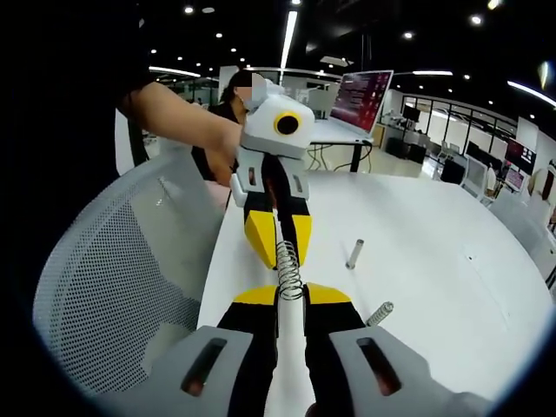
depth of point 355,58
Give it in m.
3.565 metres
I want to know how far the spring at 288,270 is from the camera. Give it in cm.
12.8 centimetres
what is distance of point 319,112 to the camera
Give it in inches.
209.4 inches
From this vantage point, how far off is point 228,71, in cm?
433.1 centimetres
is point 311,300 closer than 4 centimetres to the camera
nope
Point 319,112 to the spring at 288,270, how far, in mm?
6109 millimetres
